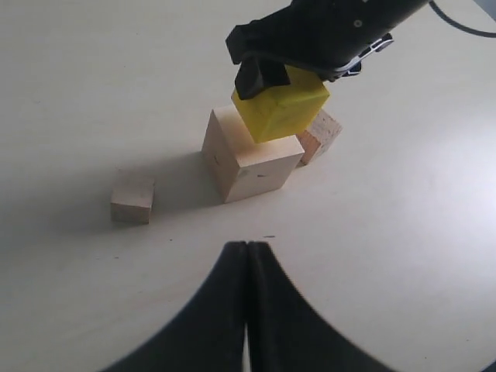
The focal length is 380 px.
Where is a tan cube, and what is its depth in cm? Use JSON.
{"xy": [246, 168], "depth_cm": 38.6}
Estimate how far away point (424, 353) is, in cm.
40.4
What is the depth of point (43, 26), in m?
0.524
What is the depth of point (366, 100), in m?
0.609
